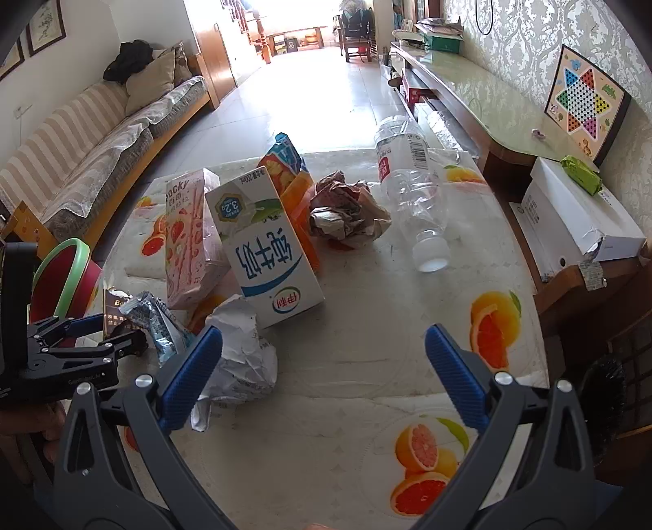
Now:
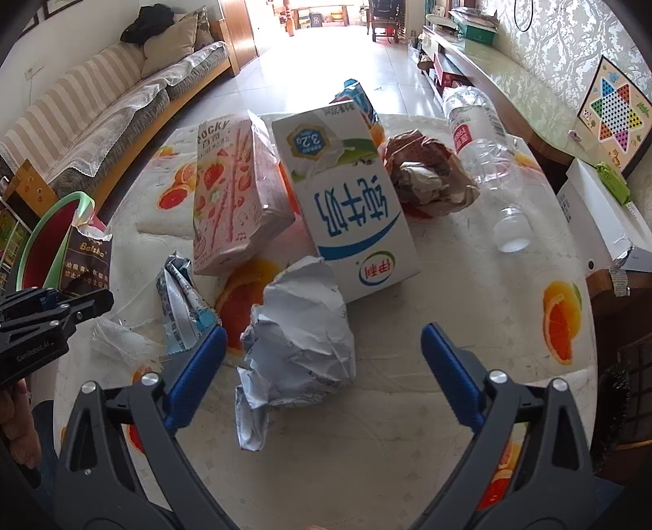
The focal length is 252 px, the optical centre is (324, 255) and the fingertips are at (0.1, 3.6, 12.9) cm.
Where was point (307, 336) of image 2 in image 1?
[230, 350]
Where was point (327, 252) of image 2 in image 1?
[247, 290]
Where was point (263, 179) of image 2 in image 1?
[209, 236]
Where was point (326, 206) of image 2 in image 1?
[244, 257]
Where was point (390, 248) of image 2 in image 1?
[296, 283]
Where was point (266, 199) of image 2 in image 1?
[209, 252]
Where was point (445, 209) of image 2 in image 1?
[361, 241]
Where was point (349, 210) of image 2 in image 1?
[261, 257]
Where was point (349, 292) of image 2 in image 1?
[265, 319]
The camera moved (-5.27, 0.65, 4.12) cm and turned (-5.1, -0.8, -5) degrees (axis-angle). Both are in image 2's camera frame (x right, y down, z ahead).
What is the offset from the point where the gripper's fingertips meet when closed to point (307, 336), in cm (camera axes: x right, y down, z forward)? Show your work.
Same point in image 1: (230, 350)
Lens distortion: too large to triangulate
Depth ≈ 10.0 cm
Right of the camera = (x - centre x) · depth / focal length = (307 - 324) · 10.0 / 252 = -0.7 cm
Down from the camera = (y - centre y) · depth / focal length = (336 - 255) · 10.0 / 252 = 3.2 cm
Offset = (right, down, depth) - fingertips = (-0.7, 3.2, 10.0) - (0.1, 3.6, 12.9) = (-0.8, -0.4, -2.9) cm
If I closed now, would that point be between the fingertips? maybe
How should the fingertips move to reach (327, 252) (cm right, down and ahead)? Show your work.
Same point in image 1: (247, 290)
Lens distortion: small
With the camera's turn undone = (247, 290) rotated by (5.1, 0.8, 5) degrees = (250, 261)
Shift in x = 250 - 327 = -77 px
Pixels from centre = 250 - 324 = -74 px
Depth = (focal length · move right - pixels from centre · move ahead) / shift = (252 · (-5.27) - (-74) · 4.12) / (-77) = (-1328.04 - (-304.88)) / (-77) = -1023.16 / (-77) = 13.3 cm
Right of the camera = (x - centre x) · depth / focal length = (327 - 324) · 13.3 / 252 = 0.2 cm
Down from the camera = (y - centre y) · depth / focal length = (252 - 255) · 13.3 / 252 = -0.2 cm
Offset = (right, down, depth) - fingertips = (0.2, -0.2, 13.3) - (0.1, 3.6, 12.9) = (0.1, -3.8, 0.4) cm
If I closed now, would that point be between the fingertips? no
